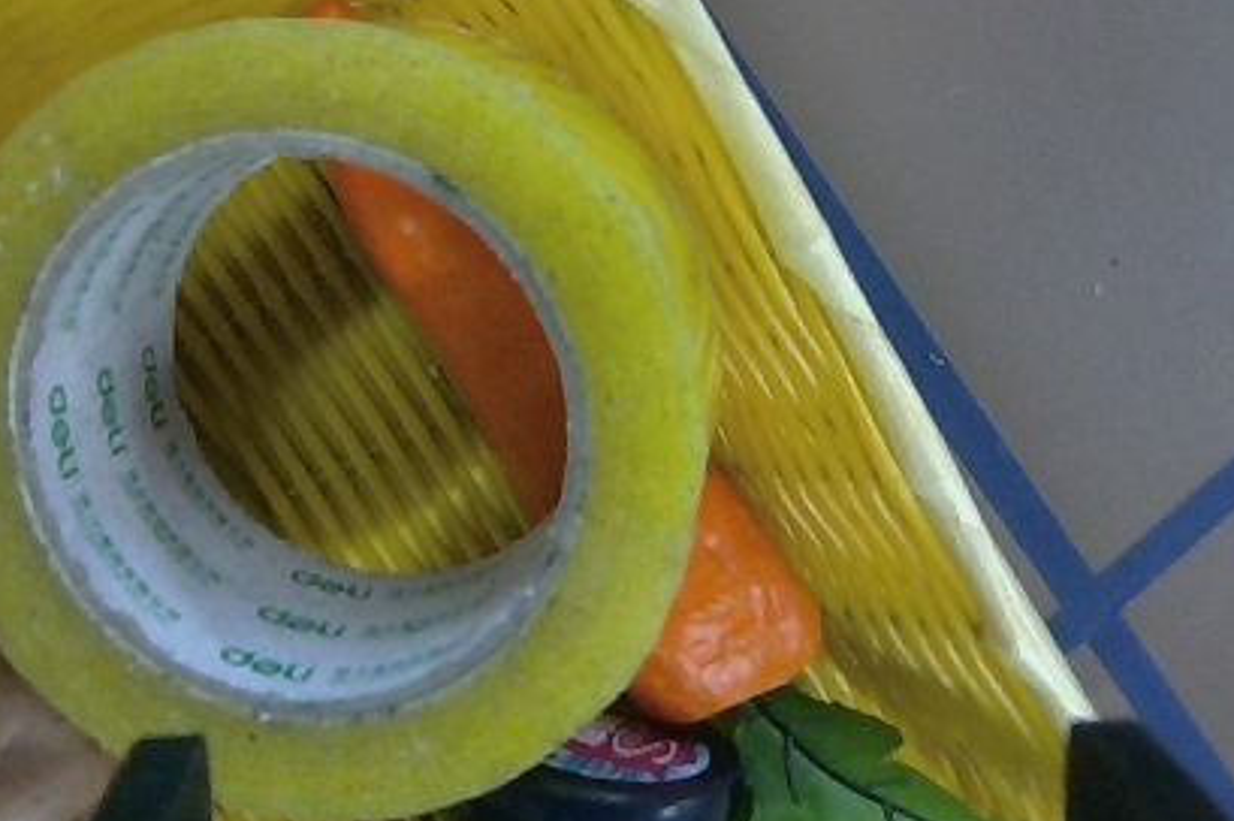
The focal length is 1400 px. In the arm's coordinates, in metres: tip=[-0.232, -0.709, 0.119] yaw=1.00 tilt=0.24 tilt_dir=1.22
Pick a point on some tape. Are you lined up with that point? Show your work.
Tape: at (348, 692)
Spot straight below the gripper: (575, 690)
Gap right in the image ~ -0.028 m
Gap up in the image ~ -0.003 m
Image right, in the arm's axes = (cos(yaw), sin(yaw)) = (cos(1.00), sin(1.00)) = (0.540, 0.841)
Image up, in the arm's axes = (-sin(yaw), cos(yaw)) = (-0.841, 0.540)
Move = gap right * image right + gap up * image up = -0.028 * (0.540, 0.841) + (-0.003) * (-0.841, 0.540) = (-0.013, -0.025) m
Goal = tip + move = (-0.232, -0.709) + (-0.013, -0.025) = (-0.245, -0.734) m
Distance to move = sqrt((-0.013)**2 + (-0.025)**2) = 0.028 m
Lined up (within 0.02 m)? 0.028 >= 0.02, so no
